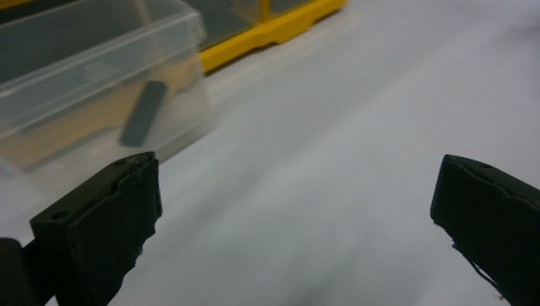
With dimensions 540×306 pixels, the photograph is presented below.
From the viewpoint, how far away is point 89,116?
14.8 cm

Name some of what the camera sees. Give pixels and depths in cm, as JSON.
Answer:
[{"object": "drawer", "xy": [96, 83], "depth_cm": 13.8}]

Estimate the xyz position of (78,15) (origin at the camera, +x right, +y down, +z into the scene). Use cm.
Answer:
(-12.5, -9.0, 17.9)

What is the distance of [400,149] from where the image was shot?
21.6cm

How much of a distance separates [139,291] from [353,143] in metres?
0.18

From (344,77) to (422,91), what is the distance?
73mm

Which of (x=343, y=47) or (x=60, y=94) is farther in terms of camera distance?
(x=343, y=47)

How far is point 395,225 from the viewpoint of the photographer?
0.18m

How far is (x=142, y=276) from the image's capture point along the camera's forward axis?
6.35 inches

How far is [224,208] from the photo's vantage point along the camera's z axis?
18.8 cm

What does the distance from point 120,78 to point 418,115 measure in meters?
0.23

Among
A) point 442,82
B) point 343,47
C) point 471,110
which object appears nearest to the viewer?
point 471,110

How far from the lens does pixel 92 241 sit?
0.197 feet

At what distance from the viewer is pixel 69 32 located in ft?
0.60

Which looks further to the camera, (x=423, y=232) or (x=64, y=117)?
(x=423, y=232)

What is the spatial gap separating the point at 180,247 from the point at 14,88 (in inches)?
4.52

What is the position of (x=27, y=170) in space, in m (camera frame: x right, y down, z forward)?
(-0.128, 0.009, 0.145)

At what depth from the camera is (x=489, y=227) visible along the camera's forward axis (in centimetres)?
6.9
